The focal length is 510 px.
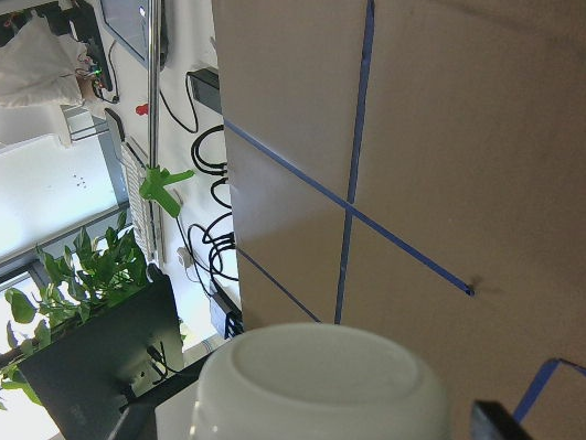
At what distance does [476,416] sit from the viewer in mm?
141

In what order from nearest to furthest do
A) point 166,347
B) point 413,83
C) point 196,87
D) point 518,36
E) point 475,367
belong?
point 518,36 < point 413,83 < point 475,367 < point 196,87 < point 166,347

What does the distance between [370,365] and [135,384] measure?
1134mm

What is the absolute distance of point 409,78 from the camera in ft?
1.39

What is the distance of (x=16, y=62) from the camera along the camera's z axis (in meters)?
1.37

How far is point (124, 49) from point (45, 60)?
0.54m

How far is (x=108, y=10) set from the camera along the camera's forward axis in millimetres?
941

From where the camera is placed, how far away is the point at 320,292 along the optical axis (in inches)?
27.48

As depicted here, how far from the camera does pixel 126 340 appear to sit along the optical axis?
1.04 meters

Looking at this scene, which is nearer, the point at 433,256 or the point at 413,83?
the point at 413,83

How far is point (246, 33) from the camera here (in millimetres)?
566

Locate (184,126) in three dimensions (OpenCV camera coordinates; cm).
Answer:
(-20.6, -17.9, 97.5)

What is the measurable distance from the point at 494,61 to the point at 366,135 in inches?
5.92

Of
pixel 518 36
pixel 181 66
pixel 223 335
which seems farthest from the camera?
pixel 223 335

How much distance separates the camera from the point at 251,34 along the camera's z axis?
562 millimetres

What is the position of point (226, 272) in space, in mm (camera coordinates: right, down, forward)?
(-135, 108, 1043)

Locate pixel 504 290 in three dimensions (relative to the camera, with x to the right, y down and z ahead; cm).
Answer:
(18.1, 6.1, 44.5)

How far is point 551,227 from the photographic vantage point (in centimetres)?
38.5

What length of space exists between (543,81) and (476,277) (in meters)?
0.19

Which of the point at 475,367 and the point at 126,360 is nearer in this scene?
the point at 475,367

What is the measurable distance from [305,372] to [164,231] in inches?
51.06

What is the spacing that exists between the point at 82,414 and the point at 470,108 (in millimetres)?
1024
